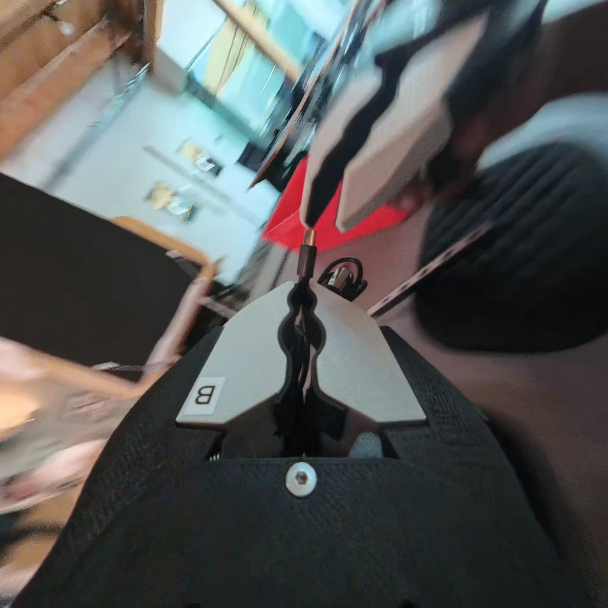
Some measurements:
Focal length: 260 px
is the spot at pixel [357, 22] nearer to camera compared to the spot at pixel [272, 326]
Answer yes or no.
no
is the spot at pixel [554, 522] nearer to camera compared to the spot at pixel [350, 16]
Answer yes or no.
yes
is the spot at pixel [462, 233] nearer to camera compared to the spot at pixel [161, 80]
Answer yes or no.
yes
depth of the spot at pixel [68, 51]
approx. 3.47 m
